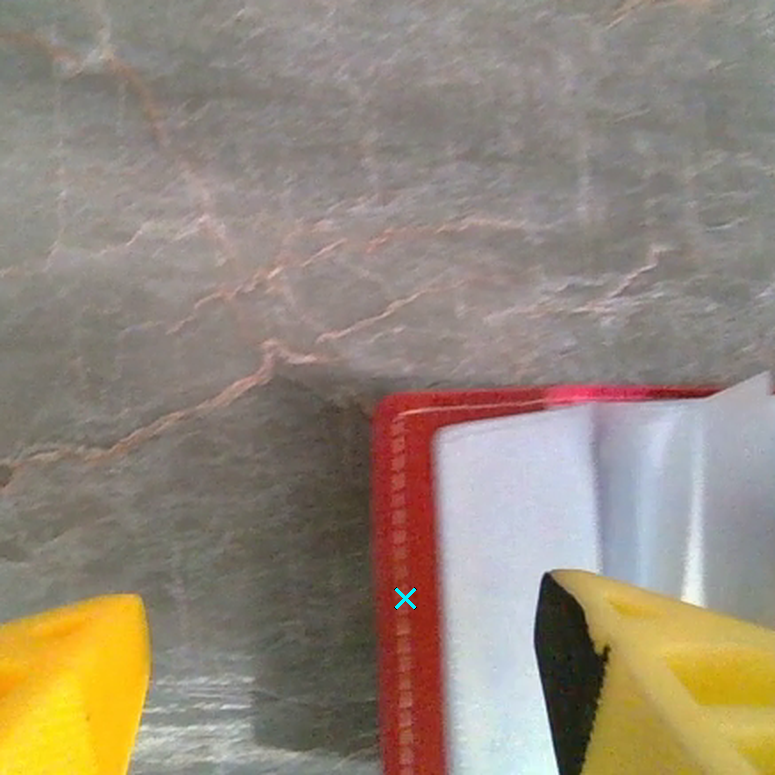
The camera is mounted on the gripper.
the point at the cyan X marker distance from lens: 5.8 in
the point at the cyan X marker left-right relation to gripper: Right
